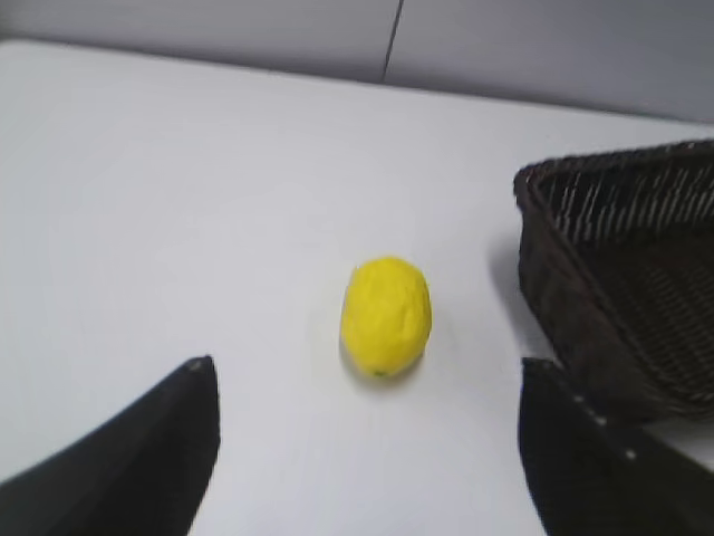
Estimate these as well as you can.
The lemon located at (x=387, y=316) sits 312 mm from the camera.
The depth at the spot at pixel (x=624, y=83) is 598 mm.
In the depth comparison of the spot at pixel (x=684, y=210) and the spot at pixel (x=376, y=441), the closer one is the spot at pixel (x=376, y=441).
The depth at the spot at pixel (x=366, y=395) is 324 mm.
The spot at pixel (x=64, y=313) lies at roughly 329 mm from the camera.
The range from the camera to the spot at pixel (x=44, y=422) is 292 mm.
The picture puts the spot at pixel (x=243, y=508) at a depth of 283 mm.
